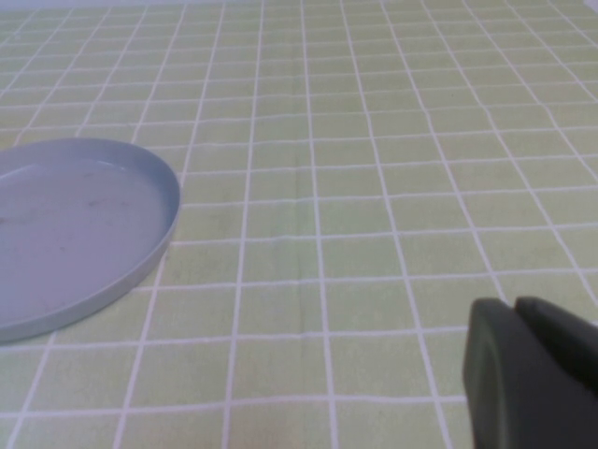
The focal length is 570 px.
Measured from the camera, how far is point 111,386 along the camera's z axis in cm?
28.5

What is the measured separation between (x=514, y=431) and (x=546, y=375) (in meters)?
0.018

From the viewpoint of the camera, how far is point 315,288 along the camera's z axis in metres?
0.331

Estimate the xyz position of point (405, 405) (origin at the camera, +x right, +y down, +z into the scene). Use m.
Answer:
(0.051, 0.080, 0.269)

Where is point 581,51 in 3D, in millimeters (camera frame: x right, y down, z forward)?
(281, -182, 564)

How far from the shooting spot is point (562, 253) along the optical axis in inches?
13.51

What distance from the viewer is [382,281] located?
0.333m

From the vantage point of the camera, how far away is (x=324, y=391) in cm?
27.7

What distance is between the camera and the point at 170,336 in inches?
12.15

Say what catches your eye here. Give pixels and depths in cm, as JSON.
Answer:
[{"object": "grey-blue plate", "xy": [76, 225], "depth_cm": 38.7}]

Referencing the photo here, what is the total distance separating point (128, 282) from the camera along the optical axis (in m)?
0.335

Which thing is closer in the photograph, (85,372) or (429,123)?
(85,372)

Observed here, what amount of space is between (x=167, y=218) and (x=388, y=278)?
6.03 inches

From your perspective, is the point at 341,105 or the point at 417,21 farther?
the point at 417,21

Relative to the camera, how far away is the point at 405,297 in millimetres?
322

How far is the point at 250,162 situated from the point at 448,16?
1.184ft

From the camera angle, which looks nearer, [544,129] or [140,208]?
[140,208]

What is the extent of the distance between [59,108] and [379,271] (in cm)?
35.8
